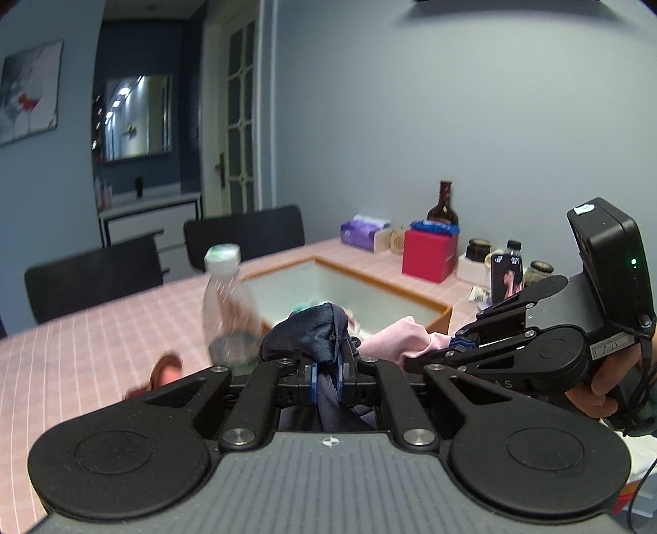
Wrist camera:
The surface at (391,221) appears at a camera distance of 102.5 cm.
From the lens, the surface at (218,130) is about 190.8 cm away.
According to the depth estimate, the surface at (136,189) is 209.9 cm from the camera.
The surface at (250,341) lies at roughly 29.5 cm from the camera.
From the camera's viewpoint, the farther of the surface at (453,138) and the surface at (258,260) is the surface at (258,260).
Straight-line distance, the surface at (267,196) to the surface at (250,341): 129.5 cm.
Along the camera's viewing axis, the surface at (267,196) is 148.6 cm out.
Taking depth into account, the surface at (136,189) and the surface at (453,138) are 237.9 cm apart.
